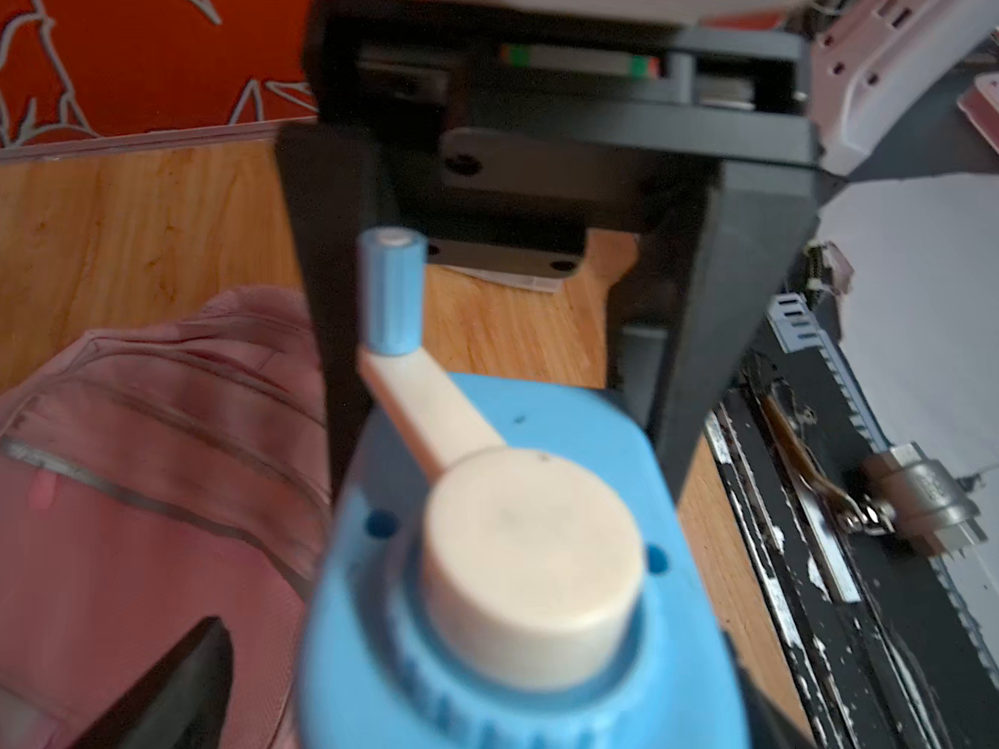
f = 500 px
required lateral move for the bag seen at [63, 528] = left
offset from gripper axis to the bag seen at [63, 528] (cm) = left: 20.0, down: 11.2
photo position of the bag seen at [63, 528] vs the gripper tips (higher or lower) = higher
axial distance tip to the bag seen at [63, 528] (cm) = 14.3
